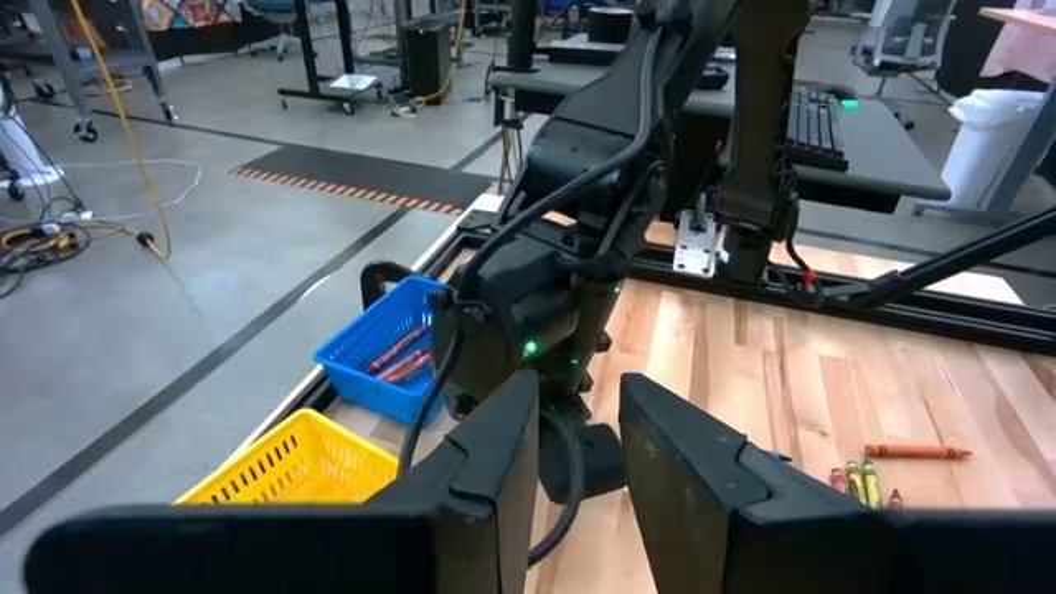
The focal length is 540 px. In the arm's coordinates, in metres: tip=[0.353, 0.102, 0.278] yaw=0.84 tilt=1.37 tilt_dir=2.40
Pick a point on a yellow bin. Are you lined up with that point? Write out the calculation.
Yellow bin: at (309, 462)
Where the gripper would land, going straight down: below the picture
Offset right in the picture ≈ -0.176 m
Offset up in the picture ≈ 0.204 m
Picture right, in the arm's axes = (cos(yaw), sin(yaw)) = (cos(0.84), sin(0.84)) = (0.667, 0.745)
Picture up, in the arm's axes = (-sin(yaw), cos(yaw)) = (-0.745, 0.667)
Move = offset right * picture right + offset up * picture up = -0.176 * (0.667, 0.745) + 0.204 * (-0.745, 0.667) = (-0.269, 0.005) m
Goal = tip + move = (0.353, 0.102) + (-0.269, 0.005) = (0.084, 0.107) m
Length of the move = sqrt((-0.269)^2 + 0.005^2) = 0.269 m
Lined up (within 0.02 m)? 0.269 >= 0.02, so no
